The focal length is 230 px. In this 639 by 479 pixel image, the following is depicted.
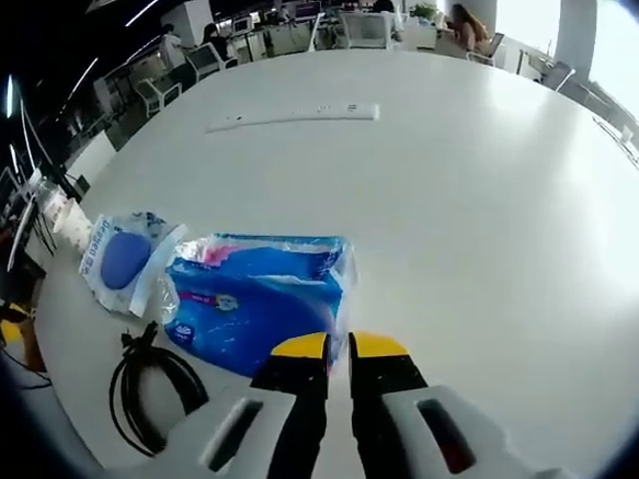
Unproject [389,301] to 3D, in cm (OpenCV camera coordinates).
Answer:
(4.8, 4.3, 15.0)

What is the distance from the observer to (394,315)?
144 mm

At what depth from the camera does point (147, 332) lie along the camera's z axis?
14.0 centimetres

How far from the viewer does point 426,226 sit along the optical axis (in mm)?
178

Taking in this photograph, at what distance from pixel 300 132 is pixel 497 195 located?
0.25m

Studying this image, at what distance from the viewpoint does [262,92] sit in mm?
423

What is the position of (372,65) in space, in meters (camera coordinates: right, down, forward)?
(0.130, -0.449, 0.462)

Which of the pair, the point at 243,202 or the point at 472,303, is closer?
the point at 472,303

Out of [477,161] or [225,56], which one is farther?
[225,56]

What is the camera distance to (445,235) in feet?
0.56

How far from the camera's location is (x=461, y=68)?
0.44 meters

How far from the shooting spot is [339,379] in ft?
0.41

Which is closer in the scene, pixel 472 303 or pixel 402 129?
pixel 472 303

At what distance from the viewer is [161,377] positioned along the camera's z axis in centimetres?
13.5

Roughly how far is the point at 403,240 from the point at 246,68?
0.88 meters

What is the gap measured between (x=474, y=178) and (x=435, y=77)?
0.37 m

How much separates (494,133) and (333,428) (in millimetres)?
396

